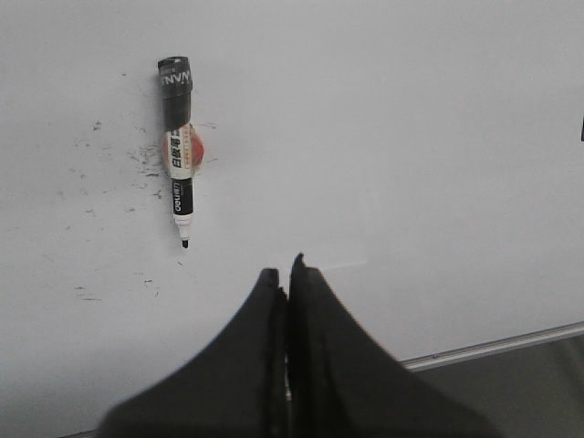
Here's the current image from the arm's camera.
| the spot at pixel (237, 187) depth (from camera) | 35.1 cm |
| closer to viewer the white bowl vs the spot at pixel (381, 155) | white bowl not found |
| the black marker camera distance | 30.3 cm |
